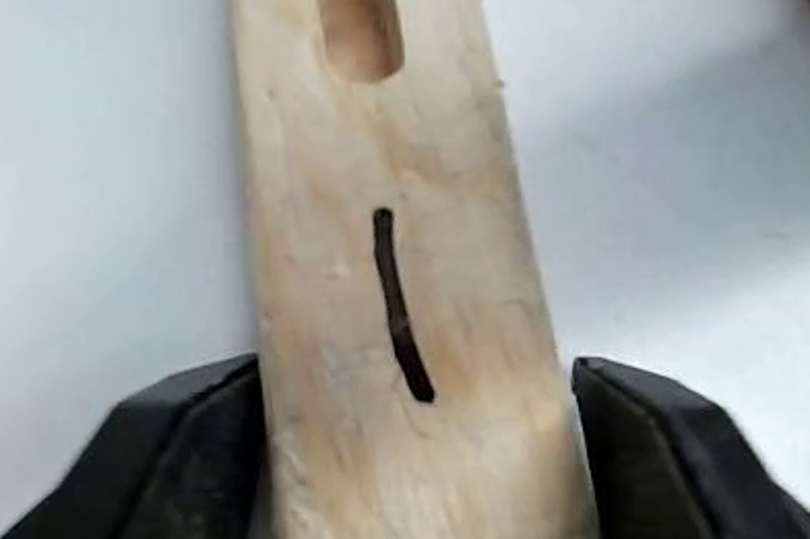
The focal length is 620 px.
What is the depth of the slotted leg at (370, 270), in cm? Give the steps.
True size ≈ 3.9 cm
Edges: (255, 282), (532, 254)
Size in the image = sqrt((532 - 255)^2 + (282 - 254)^2) = 278 px
Depth = focal length * true size / size in the image = 620 * 3.9 / 278 = 8.7 cm
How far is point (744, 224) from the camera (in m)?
0.11
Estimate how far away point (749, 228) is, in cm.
10.9
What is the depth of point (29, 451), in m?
0.10
